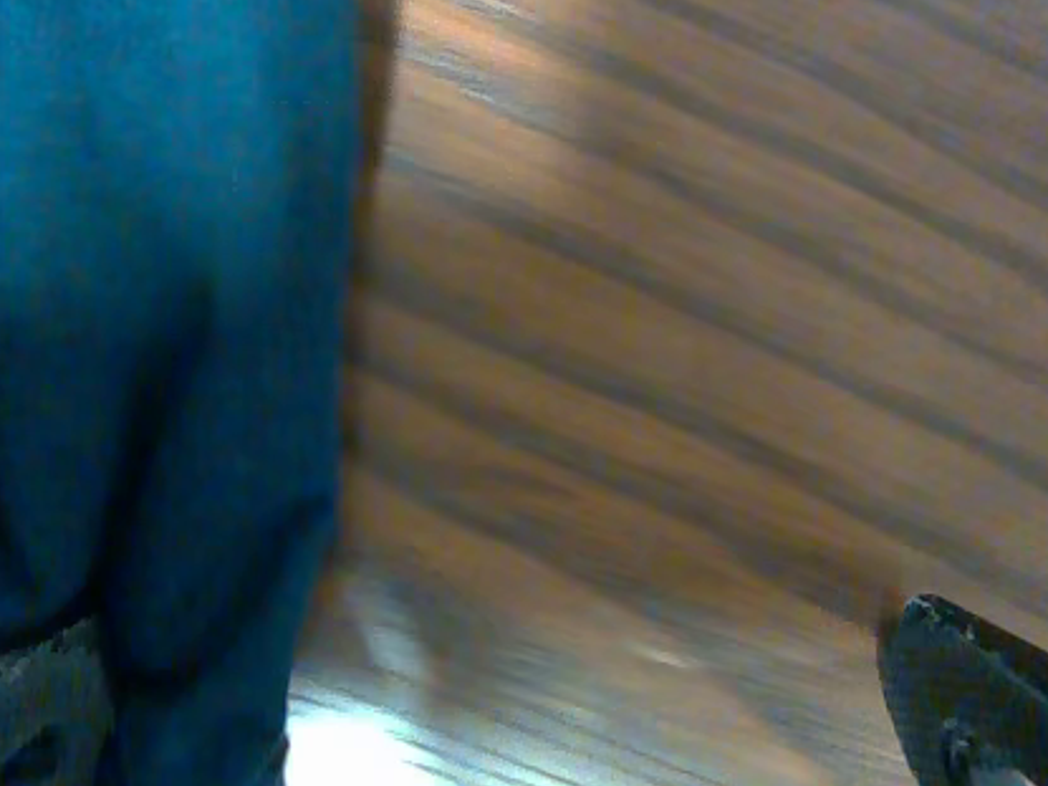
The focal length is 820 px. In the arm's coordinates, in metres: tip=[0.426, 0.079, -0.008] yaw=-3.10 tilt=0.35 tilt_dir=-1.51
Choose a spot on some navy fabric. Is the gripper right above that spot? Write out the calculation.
Navy fabric: pixel (21, 87)
Going straight down, the gripper lands at: (493, 624)
Offset right in the image: about -0.052 m
Offset up in the image: about 0.062 m
Image right, in the arm's axes = (cos(yaw), sin(yaw)) = (cos(-3.10), sin(-3.10)) = (-0.999, -0.042)
Image up, in the arm's axes = (-sin(yaw), cos(yaw)) = (0.042, -0.999)
Move = offset right * image right + offset up * image up = -0.052 * (-0.999, -0.042) + 0.062 * (0.042, -0.999) = (0.055, -0.060) m
Target = tip + move = (0.426, 0.079) + (0.055, -0.060) = (0.481, 0.019) m
Length of the move = sqrt(0.055^2 + (-0.060)^2) = 0.081 m
Lined up (within 0.02 m)? 0.081 >= 0.02, so no
